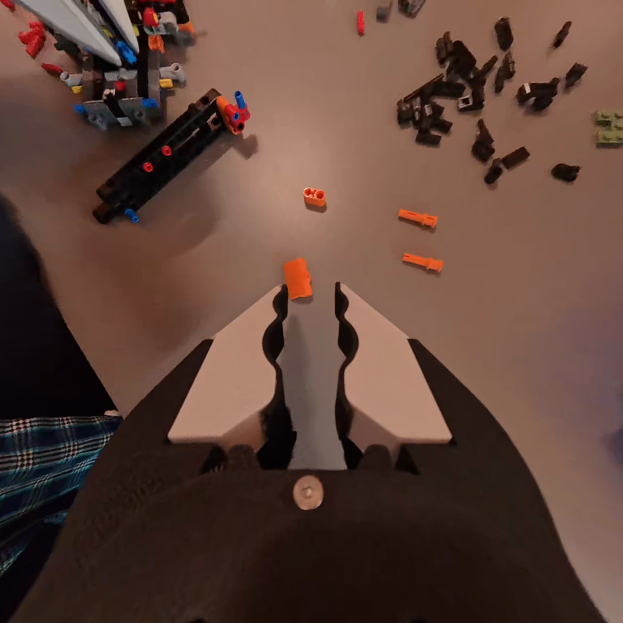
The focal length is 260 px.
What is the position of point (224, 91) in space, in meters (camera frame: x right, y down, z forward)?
(-0.066, -0.166, 0.197)

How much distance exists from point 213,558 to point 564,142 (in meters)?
0.276

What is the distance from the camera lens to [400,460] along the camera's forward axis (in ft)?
0.211

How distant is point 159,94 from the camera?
0.190 meters

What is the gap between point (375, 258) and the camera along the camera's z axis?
0.573 feet

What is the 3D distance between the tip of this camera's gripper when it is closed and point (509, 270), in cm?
12.8

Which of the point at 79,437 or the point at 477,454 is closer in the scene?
the point at 477,454

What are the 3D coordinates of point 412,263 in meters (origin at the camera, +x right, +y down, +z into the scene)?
(0.067, -0.031, 0.173)

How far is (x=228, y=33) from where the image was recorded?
0.203 m

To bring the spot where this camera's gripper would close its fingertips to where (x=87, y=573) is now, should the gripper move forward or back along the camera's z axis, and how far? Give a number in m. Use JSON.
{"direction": "back", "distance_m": 0.112}

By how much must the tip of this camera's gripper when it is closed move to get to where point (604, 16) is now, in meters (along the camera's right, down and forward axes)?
(0.207, -0.194, 0.033)

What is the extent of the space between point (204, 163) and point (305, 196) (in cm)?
8.2

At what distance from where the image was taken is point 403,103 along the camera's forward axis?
180mm

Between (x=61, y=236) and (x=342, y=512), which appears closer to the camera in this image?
(x=342, y=512)

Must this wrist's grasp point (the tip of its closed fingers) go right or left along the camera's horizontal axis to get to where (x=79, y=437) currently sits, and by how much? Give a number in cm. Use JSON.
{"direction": "left", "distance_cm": 14.6}

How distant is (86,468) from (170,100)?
266mm

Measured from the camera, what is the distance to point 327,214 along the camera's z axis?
7.11 inches

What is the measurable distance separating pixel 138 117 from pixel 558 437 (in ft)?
1.112

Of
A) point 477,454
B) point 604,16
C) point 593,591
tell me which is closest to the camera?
point 477,454

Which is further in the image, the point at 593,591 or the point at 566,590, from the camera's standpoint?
the point at 593,591

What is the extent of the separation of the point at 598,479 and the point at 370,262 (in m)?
0.181

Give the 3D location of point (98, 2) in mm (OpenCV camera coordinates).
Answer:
(-86, -125, 106)

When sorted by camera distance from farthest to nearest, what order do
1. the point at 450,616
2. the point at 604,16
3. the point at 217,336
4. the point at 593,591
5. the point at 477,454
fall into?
the point at 604,16, the point at 593,591, the point at 217,336, the point at 477,454, the point at 450,616

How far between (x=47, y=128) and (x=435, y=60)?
29.6cm

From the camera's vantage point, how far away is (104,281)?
0.602 ft

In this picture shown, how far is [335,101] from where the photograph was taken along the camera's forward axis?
0.191 meters

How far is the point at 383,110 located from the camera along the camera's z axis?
187 mm
